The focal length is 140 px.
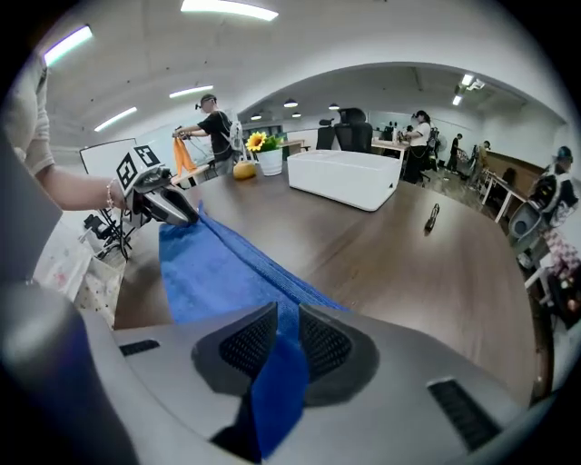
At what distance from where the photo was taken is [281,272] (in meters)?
0.161

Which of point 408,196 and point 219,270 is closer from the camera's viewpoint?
point 219,270

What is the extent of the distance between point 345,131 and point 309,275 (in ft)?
5.430

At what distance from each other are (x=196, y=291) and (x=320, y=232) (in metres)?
0.198

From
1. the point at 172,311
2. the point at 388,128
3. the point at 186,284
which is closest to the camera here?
the point at 172,311

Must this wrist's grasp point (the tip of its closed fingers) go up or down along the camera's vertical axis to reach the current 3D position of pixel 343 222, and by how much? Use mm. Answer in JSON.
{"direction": "up", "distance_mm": 78}

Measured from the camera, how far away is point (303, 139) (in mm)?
2730

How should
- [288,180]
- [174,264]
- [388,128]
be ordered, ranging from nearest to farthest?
[174,264] < [288,180] < [388,128]

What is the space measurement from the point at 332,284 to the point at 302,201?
21.9 centimetres

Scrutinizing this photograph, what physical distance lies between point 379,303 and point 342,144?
1753 millimetres

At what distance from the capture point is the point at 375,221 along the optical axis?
0.740 ft

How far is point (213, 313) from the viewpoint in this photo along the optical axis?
134mm

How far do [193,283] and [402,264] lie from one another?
0.278 metres

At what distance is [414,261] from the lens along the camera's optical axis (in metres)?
0.148

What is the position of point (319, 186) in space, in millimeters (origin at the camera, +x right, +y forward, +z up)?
(69, 313, 118)

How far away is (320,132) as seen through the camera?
7.411 ft

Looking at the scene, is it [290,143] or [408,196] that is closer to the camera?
[408,196]

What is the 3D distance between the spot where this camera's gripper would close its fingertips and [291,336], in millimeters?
40

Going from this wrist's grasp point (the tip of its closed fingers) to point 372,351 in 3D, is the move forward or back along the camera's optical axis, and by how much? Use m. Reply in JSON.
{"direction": "back", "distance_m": 0.066}

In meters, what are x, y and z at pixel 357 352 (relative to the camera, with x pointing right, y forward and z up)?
(0.027, 0.043, -0.048)

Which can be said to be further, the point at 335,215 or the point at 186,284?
the point at 335,215

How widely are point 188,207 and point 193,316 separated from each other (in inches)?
8.81

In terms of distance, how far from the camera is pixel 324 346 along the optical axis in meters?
0.067

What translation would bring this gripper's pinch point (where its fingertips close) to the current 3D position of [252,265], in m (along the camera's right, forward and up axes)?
(-0.042, 0.068, 0.014)

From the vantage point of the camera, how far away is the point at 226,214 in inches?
12.23

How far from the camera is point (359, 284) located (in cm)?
13.9

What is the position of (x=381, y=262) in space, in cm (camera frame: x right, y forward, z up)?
(11.9, 15.8, -3.4)
